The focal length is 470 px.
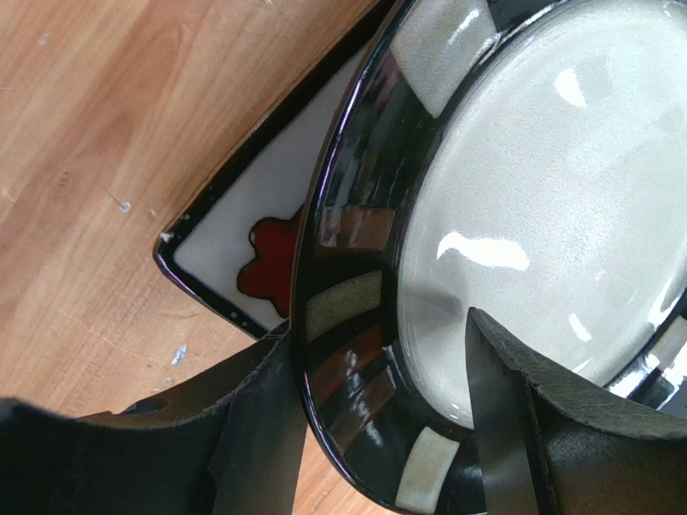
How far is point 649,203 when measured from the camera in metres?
0.17

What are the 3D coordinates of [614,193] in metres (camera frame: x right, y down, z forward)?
(0.101, -0.024, 0.164)

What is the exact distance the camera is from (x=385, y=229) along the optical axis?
0.12 m

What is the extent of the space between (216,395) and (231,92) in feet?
0.30

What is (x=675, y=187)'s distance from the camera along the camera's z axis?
0.566ft

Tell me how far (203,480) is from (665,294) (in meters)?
0.21

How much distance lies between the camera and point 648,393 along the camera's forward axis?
19.9 centimetres

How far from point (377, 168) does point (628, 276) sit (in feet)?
0.44

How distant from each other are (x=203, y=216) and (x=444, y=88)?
72 millimetres

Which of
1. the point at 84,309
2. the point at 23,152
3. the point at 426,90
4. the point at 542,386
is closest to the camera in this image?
the point at 542,386

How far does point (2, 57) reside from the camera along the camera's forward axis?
121 millimetres

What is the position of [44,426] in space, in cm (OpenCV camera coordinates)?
(-2.4, 1.4, 4.0)

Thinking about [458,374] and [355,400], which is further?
[458,374]

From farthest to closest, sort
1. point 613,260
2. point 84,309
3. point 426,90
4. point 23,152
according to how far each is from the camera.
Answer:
1. point 613,260
2. point 84,309
3. point 23,152
4. point 426,90

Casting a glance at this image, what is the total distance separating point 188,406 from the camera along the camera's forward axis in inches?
2.94

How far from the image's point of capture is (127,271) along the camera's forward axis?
0.492 feet

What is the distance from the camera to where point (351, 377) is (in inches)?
5.14

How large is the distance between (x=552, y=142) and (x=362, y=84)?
0.257 ft

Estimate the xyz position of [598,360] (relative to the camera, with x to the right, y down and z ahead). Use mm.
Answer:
(112, 45, 193)

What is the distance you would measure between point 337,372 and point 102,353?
8.2cm

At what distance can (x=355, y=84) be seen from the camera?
0.327 ft

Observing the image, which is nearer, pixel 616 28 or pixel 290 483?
pixel 290 483

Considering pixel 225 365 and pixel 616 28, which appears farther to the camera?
pixel 616 28
